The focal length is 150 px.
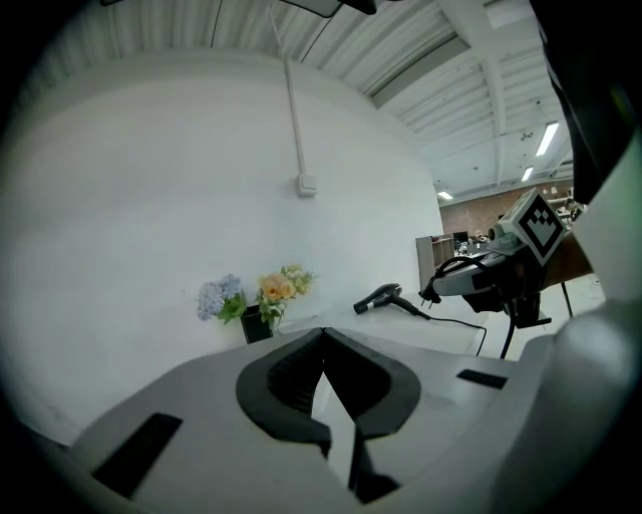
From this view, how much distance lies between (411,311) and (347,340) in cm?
56.1

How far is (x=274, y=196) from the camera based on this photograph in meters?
0.589

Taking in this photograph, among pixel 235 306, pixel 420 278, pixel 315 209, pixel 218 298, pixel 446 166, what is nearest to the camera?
pixel 218 298

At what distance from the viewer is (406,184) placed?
1.147m

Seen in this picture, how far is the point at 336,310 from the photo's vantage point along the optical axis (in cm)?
68.8

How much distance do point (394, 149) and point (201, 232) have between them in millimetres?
1580

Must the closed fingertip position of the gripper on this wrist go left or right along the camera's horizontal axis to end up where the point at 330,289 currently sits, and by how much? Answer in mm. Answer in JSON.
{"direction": "right", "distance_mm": 41}

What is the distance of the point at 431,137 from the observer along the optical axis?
1.614m

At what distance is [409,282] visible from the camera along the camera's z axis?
41.45 inches

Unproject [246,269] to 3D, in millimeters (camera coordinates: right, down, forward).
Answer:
(-272, 48, 523)

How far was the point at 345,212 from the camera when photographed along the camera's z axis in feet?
2.529

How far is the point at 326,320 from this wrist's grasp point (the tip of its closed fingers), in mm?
533

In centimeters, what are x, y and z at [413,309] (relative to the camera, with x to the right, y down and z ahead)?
(35.5, 20.2, 50.5)

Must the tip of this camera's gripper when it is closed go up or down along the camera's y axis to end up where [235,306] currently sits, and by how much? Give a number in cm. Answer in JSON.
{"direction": "down", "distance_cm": 8.5}

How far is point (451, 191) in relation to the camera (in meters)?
3.294

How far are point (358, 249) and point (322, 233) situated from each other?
233 mm

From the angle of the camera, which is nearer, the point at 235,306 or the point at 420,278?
the point at 235,306

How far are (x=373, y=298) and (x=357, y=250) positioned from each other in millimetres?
285

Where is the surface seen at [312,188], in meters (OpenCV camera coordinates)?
(-0.034, -0.304, 0.638)

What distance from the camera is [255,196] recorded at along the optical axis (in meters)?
0.549

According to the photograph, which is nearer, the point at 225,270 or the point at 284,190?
the point at 225,270

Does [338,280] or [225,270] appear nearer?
[225,270]

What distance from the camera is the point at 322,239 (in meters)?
0.693

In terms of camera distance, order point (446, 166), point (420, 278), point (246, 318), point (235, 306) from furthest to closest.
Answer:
point (446, 166) > point (420, 278) > point (246, 318) > point (235, 306)

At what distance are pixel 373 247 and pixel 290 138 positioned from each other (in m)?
0.744

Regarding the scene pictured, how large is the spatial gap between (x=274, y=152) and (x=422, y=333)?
35.59 inches

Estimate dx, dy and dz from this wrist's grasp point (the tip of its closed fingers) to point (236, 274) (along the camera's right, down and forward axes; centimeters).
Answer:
(-31.0, 1.1, 39.3)
